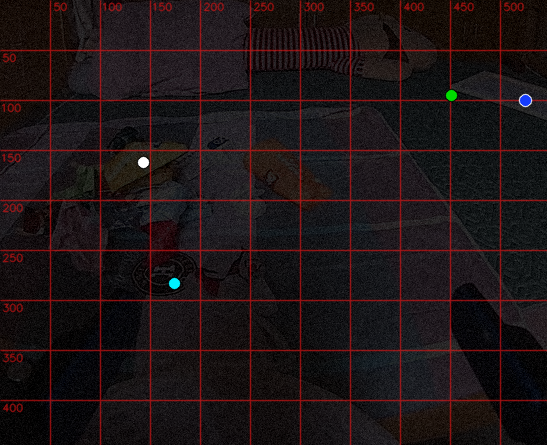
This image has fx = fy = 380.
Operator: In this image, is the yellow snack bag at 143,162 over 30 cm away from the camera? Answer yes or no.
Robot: yes
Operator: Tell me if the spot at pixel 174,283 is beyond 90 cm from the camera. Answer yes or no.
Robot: no
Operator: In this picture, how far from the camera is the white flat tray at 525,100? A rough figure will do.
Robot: 99 cm
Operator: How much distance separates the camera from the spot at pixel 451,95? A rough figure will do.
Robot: 102 cm
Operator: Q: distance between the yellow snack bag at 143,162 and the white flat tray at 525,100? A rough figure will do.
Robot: 116 cm
